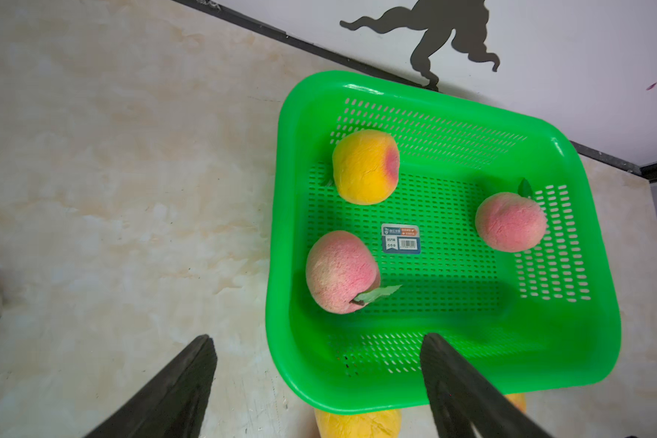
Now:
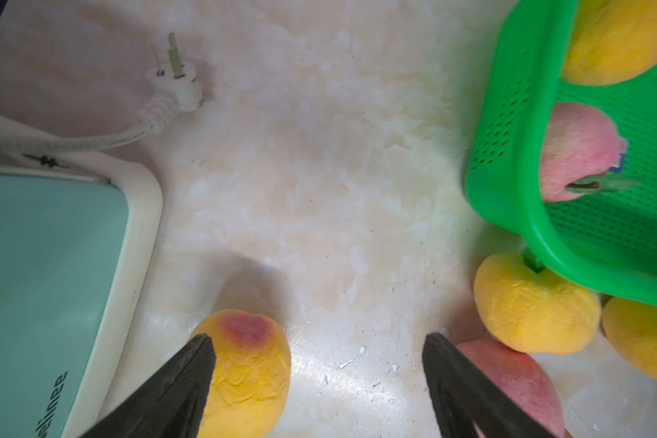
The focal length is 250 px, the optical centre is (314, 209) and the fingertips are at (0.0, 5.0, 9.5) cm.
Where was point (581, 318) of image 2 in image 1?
[377, 426]
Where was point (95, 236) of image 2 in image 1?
out of view
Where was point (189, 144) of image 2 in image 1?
out of view
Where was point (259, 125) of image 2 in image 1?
[77, 314]
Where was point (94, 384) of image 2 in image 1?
out of view
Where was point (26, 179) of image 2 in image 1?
out of view
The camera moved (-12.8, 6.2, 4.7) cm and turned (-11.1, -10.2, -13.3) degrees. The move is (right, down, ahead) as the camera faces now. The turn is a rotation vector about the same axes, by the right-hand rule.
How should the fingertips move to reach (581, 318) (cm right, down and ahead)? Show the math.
In image 1: (377, 426)
Lens distortion: small
With the camera's turn undone = (377, 426) rotated by (11.1, 10.2, 13.3) degrees = (372, 371)
Parallax in x = 372 - 581 = -209 px
Pixels from centre = 372 - 314 = 58 px
Depth = (focal length × move right - pixels from centre × move ahead) / parallax = (250 × (-12.8) - 58 × 4.7) / (-209) = (-3200 - 272.6) / (-209) = -3472.6 / (-209) = 16.6 cm
Right of the camera ≈ 17.8 cm
Down from the camera ≈ 6.8 cm
From the fingertips = (right, down, depth) - fingertips = (17.8, 6.8, 16.6) - (0.0, 5.0, 9.5) = (17.8, 1.8, 7.1) cm
Would the fingertips close on that exact spot? no
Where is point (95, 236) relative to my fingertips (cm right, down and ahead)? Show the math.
In image 1: out of view, so can't triangulate
Estimated depth ≈ 14.8 cm
Right of the camera ≈ -13.1 cm
Down from the camera ≈ 1.5 cm
From the fingertips = (right, down, depth) - fingertips = (-13.1, 1.5, 14.8) - (0.0, 5.0, 9.5) = (-13.1, -3.5, 5.3) cm
Would the fingertips close on that exact spot? no
